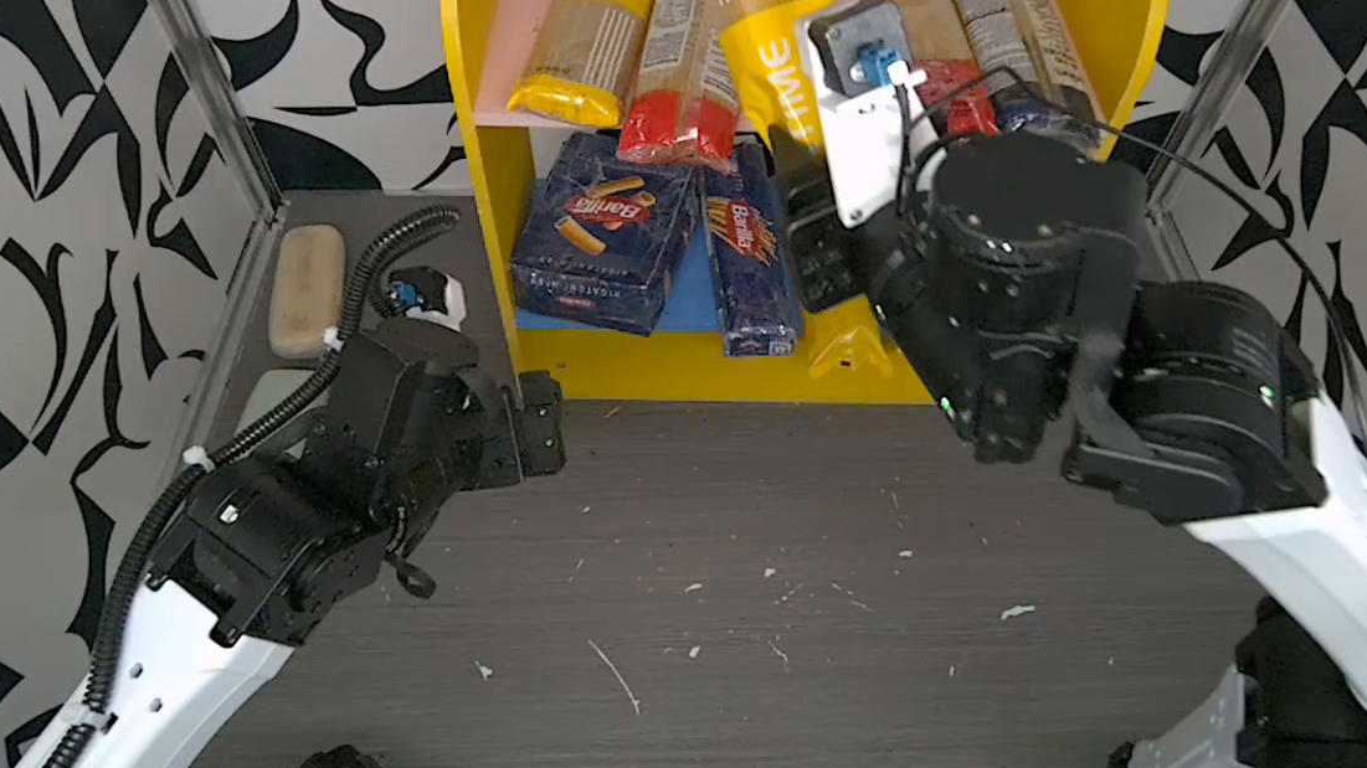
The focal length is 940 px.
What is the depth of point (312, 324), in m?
1.054
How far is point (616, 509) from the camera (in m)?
0.988
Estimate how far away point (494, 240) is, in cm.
83.1
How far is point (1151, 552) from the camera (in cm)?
65.0
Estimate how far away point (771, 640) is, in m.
0.869
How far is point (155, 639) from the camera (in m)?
0.415
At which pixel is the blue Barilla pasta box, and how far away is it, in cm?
(599, 233), 91.3 cm
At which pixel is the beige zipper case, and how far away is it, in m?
(306, 273), 1.094 m
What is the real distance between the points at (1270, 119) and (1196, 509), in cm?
91.5
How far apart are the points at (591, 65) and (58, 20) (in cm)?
53.6
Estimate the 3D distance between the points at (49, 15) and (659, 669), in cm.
81.6
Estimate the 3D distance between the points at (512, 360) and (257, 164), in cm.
49.8
